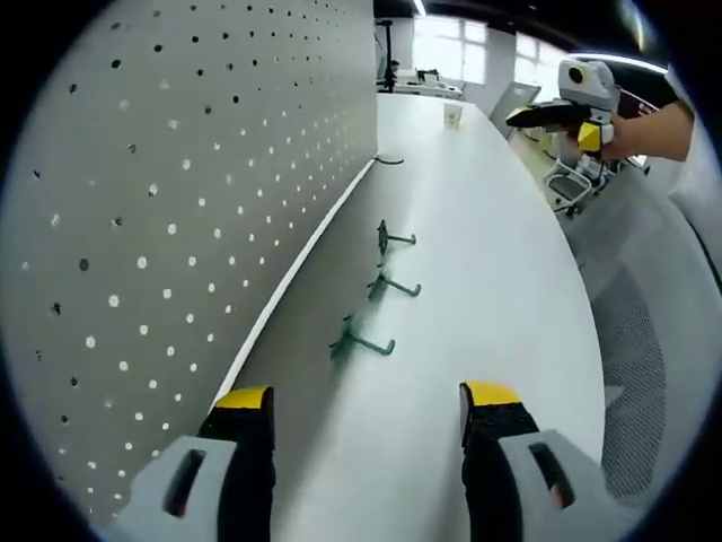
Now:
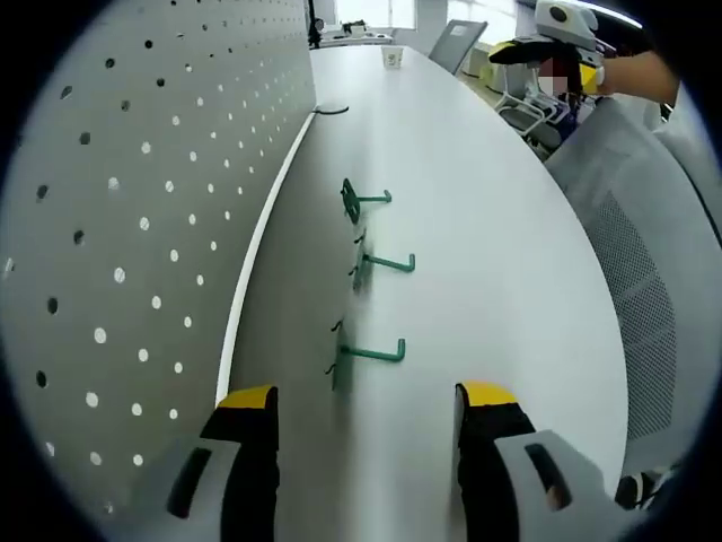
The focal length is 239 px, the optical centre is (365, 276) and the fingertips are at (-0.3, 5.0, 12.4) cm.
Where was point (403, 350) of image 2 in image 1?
[392, 348]
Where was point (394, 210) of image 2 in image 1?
[416, 250]
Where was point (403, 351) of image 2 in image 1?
[391, 348]
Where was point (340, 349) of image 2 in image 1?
[345, 333]
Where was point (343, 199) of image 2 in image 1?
[378, 235]
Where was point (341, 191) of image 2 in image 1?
[378, 228]
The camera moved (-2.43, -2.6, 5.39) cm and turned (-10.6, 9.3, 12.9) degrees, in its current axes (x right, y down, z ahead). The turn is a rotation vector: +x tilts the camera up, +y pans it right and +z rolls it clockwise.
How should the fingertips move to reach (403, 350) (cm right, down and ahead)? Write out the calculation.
In image 1: (392, 348)
Lens distortion: small
Corrected for the turn = (392, 348) rotated by (10.6, -9.3, -12.9) degrees = (363, 298)
Disparity in y = 298 − 350 = -52 px
Pixels from centre = 298 − 276 = 22 px
Depth = (focal length × move down − pixels from centre × move ahead) ÷ disparity = (239 × (-2.6) − 22 × 5.39) ÷ (-52) = (-621.4 − 118.58) ÷ (-52) = -739.98 ÷ (-52) = 14.2 cm
Right of the camera ≈ 2.4 cm
Down from the camera ≈ 4.6 cm
From the fingertips = (right, down, depth) − fingertips = (2.4, 4.6, 14.2) − (-0.3, 5.0, 12.4) = (2.7, -0.4, 1.8) cm
Would closing now pinch that exact spot? no
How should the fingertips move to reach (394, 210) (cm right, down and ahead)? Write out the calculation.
In image 1: (416, 250)
Lens distortion: small
Corrected for the turn = (416, 250) rotated by (10.6, -9.3, -12.9) degrees = (366, 198)
Disparity in x = 366 − 394 = -28 px
Pixels from centre = 366 − 365 = 1 px
Depth = (focal length × move right − pixels from centre × move ahead) ÷ disparity = (239 × (-2.43) − 1 × 5.39) ÷ (-28) = (-580.77 − 5.39) ÷ (-28) = -586.16 ÷ (-28) = 20.9 cm
Right of the camera = (x − centre x) × depth ÷ focal length = (394 − 365) × 20.9 ÷ 239 = 2.5 cm
Down from the camera = (y − centre y) × depth ÷ focal length = (210 − 276) × 20.9 ÷ 239 = -5.8 cm
From the fingertips = (right, down, depth) − fingertips = (2.5, -5.8, 20.9) − (-0.3, 5.0, 12.4) = (2.8, -10.8, 8.5) cm
Would closing now pinch that exact spot? no
